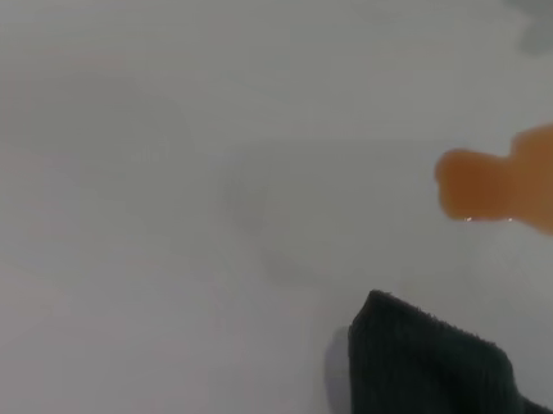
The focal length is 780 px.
### How much distance separates the camera from the spot at pixel (154, 331)?
257 mm

### The spot at pixel (244, 337) is how far from the camera?
255 mm

### Quick one: depth of the spot at pixel (14, 381)?
247 mm

### How far would I have to move to get from the spot at pixel (155, 248) to the spot at pixel (261, 222) in a straight line?
39 mm

### Depth of the spot at pixel (102, 356) from the viewer?
252 mm

### Camera-to-spot at pixel (155, 248) range?
277 mm

